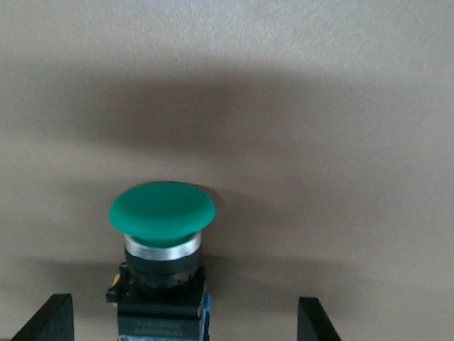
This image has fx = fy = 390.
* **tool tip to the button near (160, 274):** 3.4 centimeters
